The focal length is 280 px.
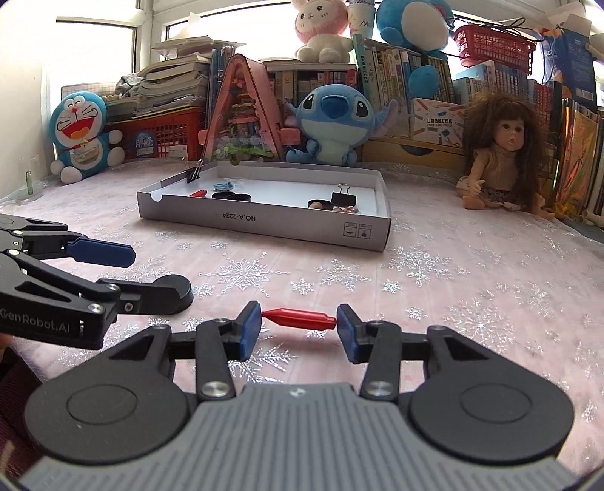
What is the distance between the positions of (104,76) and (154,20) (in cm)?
30.3

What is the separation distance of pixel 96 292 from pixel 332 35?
723 millimetres

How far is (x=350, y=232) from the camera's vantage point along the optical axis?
0.268 meters

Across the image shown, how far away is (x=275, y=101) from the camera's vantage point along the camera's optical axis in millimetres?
546

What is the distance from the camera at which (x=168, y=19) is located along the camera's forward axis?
0.698 meters

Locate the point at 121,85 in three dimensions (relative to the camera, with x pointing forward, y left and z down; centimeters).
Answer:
(62.8, 53.4, -46.7)

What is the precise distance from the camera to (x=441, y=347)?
0.234ft

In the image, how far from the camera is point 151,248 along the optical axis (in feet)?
0.847

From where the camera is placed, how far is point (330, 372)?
5.70 inches

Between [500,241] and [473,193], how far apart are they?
0.444ft

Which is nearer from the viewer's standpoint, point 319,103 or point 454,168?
point 319,103

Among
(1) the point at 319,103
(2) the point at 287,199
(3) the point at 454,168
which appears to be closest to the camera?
(2) the point at 287,199

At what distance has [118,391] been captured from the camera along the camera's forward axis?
48 mm

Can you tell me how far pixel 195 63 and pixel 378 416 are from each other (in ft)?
2.328

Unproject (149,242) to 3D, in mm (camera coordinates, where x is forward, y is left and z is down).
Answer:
(268, 157, 3)

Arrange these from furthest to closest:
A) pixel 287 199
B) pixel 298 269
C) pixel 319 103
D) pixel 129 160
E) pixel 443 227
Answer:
pixel 129 160 > pixel 319 103 > pixel 287 199 > pixel 443 227 > pixel 298 269

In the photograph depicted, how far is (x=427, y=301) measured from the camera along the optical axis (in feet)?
0.654

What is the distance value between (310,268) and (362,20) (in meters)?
0.632

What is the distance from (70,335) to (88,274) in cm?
16.4

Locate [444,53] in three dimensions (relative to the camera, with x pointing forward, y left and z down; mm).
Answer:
(524, -370, -473)

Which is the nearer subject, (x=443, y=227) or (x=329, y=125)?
(x=443, y=227)

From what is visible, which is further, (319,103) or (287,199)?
(319,103)

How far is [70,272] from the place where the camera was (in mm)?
208
